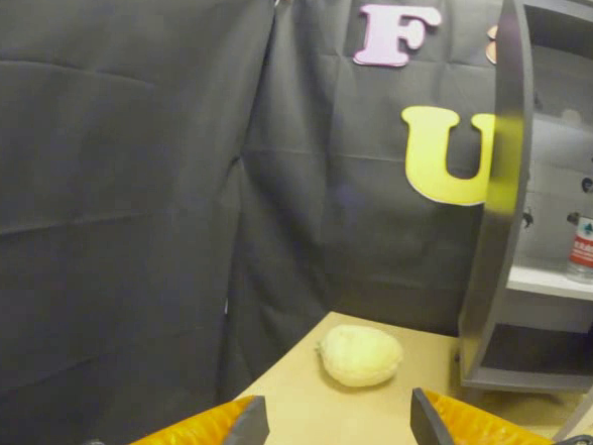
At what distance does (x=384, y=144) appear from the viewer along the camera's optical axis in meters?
1.043

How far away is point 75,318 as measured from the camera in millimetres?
769

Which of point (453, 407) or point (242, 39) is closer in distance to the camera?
point (453, 407)

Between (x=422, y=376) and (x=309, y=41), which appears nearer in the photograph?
(x=422, y=376)

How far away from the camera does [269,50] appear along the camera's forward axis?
3.770 feet

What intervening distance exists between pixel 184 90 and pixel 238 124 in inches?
10.14

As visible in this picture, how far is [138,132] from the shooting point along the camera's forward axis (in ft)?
2.706

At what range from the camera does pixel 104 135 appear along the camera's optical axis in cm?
76.2

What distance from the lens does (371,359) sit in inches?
26.32

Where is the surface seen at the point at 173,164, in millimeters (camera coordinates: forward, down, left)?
(937, -202, 383)

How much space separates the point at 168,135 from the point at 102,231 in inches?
14.80

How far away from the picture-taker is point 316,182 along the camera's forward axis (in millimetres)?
1128

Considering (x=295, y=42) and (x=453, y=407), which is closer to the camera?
(x=453, y=407)

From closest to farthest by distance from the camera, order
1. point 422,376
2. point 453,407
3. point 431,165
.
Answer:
point 453,407 → point 422,376 → point 431,165

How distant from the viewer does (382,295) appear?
42.58 inches

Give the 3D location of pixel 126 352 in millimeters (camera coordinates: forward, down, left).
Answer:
(903, 481, 594)

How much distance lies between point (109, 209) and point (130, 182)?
11.2 centimetres

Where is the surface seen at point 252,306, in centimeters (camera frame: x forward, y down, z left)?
(126.2, 38.2, 18.5)

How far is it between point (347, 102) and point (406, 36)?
0.394 metres

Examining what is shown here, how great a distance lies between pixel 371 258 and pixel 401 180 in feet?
1.063

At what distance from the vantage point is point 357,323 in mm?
1066

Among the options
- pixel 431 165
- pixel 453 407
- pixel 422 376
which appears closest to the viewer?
pixel 453 407

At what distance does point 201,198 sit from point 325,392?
75.5cm
